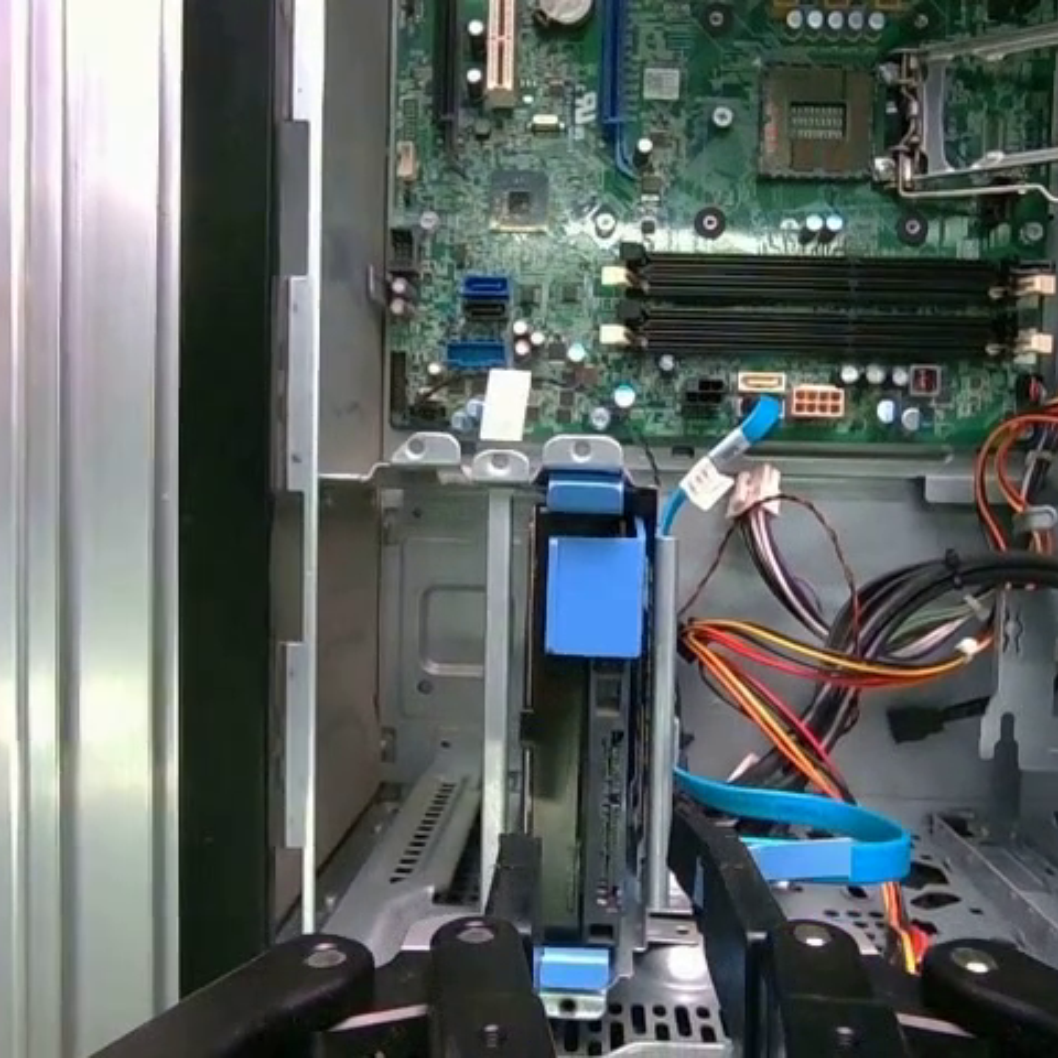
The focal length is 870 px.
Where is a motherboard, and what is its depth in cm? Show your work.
Position in the image: (651, 214)
Endpoints: (389, 224), (1048, 224)
Apparent size = 1048 − 389 = 659 px
Physical size ≈ 24.3 cm
Depth = focal length × physical size ÷ apparent size = 870 × 24.3 ÷ 659 = 32.1 cm
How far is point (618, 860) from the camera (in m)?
0.198
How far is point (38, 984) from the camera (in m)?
0.363
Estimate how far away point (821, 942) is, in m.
0.104
